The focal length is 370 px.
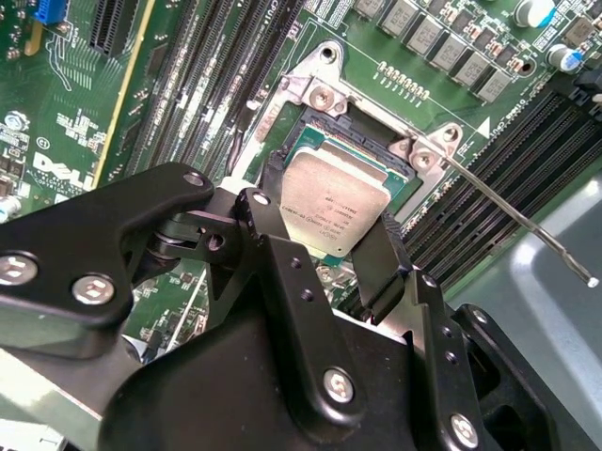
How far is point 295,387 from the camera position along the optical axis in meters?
0.062

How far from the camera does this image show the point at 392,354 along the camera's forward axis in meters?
0.087

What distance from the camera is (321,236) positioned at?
0.152m

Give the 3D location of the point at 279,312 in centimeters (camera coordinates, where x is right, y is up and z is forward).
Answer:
(-0.4, -1.8, 7.4)

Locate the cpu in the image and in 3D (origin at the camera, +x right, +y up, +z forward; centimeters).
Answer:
(338, 206), at (1.5, 0.7, 14.4)

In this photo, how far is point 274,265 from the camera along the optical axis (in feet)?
0.272

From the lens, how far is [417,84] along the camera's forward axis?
0.133 m

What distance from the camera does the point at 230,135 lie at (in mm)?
145

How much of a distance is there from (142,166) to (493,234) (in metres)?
0.155

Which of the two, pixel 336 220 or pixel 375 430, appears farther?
pixel 336 220

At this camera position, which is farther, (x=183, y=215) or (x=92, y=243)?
(x=183, y=215)

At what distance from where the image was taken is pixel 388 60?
5.07 inches

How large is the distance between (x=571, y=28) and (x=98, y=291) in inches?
6.10

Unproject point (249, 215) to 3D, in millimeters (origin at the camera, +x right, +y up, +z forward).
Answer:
(-14, 2, 104)

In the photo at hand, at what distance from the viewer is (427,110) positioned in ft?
0.453

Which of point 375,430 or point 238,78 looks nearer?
point 375,430

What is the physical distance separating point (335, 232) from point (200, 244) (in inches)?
2.42

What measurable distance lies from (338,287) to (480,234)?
2.82 inches
